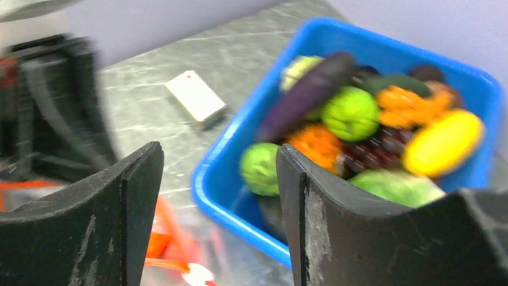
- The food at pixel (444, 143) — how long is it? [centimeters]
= 11.3
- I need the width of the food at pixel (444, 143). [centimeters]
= 5.9
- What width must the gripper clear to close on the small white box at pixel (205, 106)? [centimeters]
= 6.3
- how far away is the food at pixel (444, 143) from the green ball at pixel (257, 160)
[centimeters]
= 23.0
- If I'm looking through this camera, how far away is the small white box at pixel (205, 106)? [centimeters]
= 56.1
